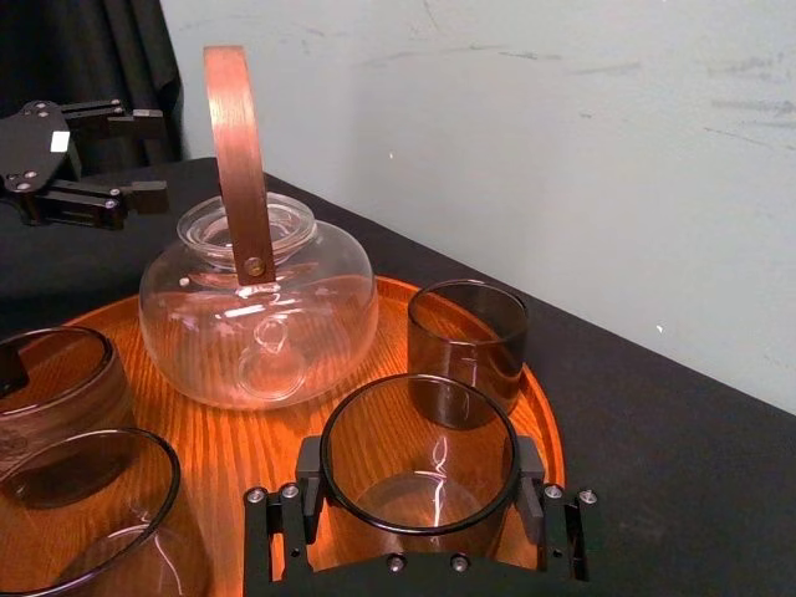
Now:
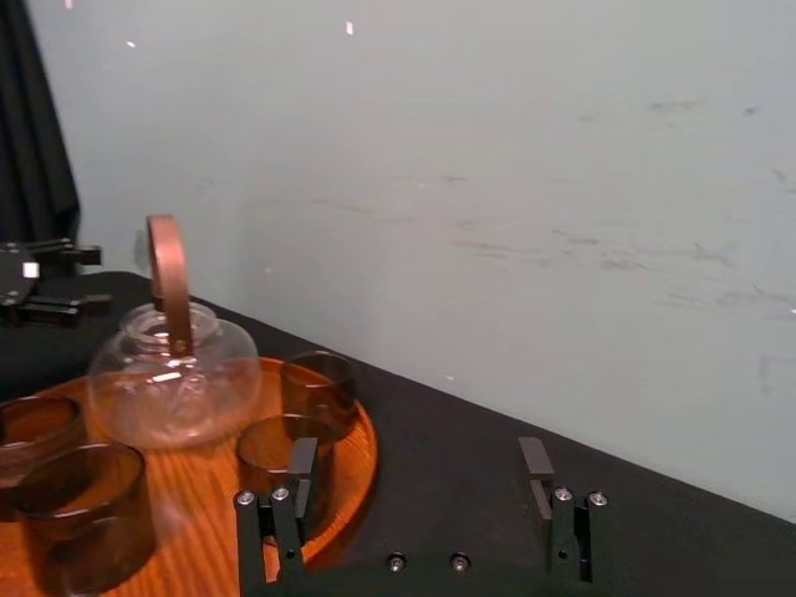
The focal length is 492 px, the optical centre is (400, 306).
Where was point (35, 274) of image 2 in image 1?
[64, 147]
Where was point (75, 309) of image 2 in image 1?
[114, 201]
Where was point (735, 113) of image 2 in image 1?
out of view
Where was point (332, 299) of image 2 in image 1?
[476, 195]
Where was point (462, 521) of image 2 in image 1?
out of view
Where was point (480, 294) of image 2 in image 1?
[747, 195]
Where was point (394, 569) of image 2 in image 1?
on the gripper
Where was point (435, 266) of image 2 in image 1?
[661, 146]
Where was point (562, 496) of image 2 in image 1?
on the gripper
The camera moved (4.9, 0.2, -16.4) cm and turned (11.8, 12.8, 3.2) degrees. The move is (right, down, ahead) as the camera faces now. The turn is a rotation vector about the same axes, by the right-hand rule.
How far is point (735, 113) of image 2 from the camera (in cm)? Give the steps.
Same point in image 1: out of view, so can't triangulate
Depth by eye ≈ 32.6 cm
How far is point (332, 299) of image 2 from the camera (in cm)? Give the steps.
Same point in image 1: (476, 195)
Lens distortion: small
Corrected for the turn = (476, 195) rotated by (-11.8, -12.8, -3.2) degrees = (361, 298)
Parallax in x = 361 - 332 = 29 px
Pixels from centre = 361 - 400 = -39 px
Depth = (focal length * move right - pixels from centre * move ahead) / parallax = (492 * 4.9 - (-39) * (-16.4)) / 29 = (2410.8 - 639.6) / 29 = 1771.2 / 29 = 61.1 cm
